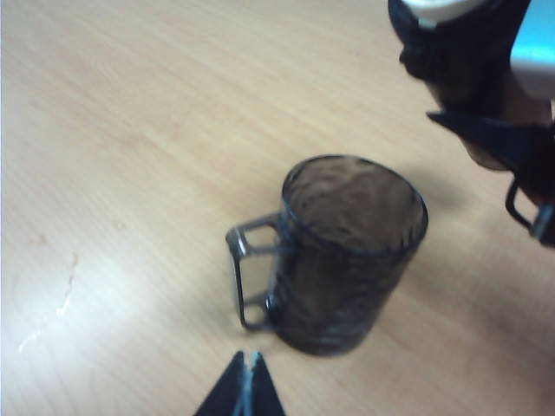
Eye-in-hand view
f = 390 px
For a 40 millimetres opening, is the cup seen at <347, 252> narrow enough?
Answer: nope
Length of the cup seen at <347, 252> (millimeters)? Roughly is fine. Write numbers in words.
Answer: one hundred eighteen millimetres
please estimate depth for the thermos lid seen at <460, 43>
Report lengths in millimeters. Roughly is fine. Write numbers in words.
Answer: one hundred sixty-three millimetres
